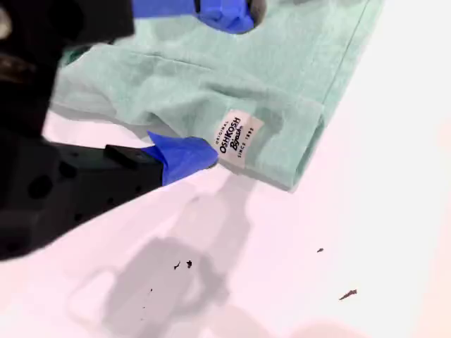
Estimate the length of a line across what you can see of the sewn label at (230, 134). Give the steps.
Actual size ≈ 1.7 cm
Edges: (218, 129), (250, 143)
Size in the image = √((250 − 218)² + (143 − 129)²) = 35 px
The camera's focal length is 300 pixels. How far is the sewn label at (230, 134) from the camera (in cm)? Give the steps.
Distance = focal length × actual size / size in the image = 300 × 1.7 / 35 = 14.6 cm
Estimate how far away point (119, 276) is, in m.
0.151
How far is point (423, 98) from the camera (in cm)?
12.8
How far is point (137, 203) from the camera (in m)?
0.161
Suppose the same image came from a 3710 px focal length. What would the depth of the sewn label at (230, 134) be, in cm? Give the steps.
Distance = focal length × actual size / size in the image = 3710 × 1.7 / 35 = 180.2 cm
